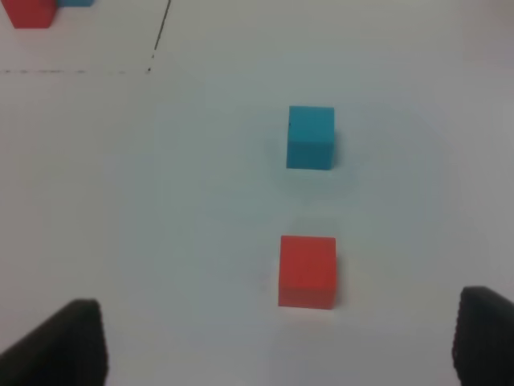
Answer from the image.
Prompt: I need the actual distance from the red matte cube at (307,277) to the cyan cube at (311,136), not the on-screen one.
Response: Around 12.9 centimetres

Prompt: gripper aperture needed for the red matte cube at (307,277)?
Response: Around 4.0 centimetres

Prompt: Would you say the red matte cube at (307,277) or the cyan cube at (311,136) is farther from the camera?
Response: The cyan cube

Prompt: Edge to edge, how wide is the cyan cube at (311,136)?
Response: Around 3.9 centimetres

